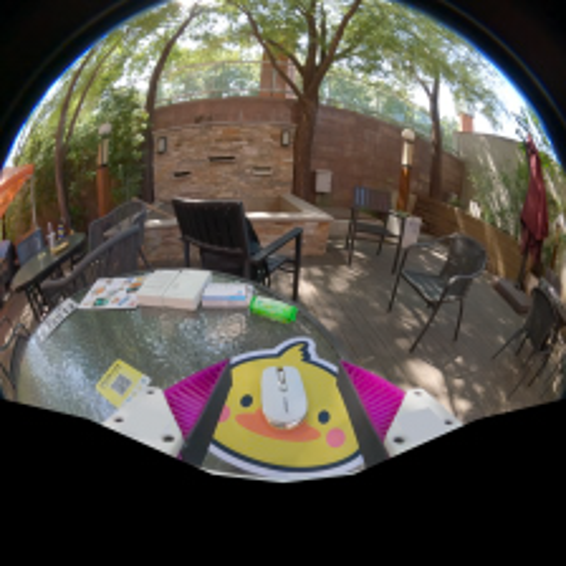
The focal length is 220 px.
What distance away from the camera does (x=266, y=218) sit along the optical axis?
2.21 m

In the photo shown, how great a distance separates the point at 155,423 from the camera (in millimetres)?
66

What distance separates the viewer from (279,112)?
3157 mm

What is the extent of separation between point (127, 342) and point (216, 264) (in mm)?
821

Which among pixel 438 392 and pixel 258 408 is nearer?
pixel 258 408

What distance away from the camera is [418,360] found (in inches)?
47.16

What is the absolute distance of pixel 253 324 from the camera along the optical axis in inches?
15.76

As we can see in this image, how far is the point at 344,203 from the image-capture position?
4.40 m

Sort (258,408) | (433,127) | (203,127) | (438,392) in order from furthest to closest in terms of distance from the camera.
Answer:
(433,127) → (203,127) → (438,392) → (258,408)

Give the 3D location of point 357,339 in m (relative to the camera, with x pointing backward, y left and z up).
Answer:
(-1.392, -0.496, -0.385)

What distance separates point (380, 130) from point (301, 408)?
17.497ft

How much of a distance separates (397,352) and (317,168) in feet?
12.49

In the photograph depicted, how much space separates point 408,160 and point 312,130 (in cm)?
182.3

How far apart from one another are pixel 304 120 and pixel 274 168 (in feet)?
3.53

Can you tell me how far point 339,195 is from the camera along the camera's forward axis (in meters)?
4.30

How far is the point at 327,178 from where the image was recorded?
12.903 feet

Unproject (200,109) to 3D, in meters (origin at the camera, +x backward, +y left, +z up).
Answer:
(-2.814, 1.481, 3.093)

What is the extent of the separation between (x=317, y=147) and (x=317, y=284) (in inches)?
125.36

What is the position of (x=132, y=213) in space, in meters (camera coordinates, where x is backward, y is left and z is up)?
(-1.770, 1.527, 0.697)

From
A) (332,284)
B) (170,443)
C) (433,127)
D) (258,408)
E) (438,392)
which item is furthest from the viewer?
(433,127)

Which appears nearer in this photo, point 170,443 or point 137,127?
point 170,443

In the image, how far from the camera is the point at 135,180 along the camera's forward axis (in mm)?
2735
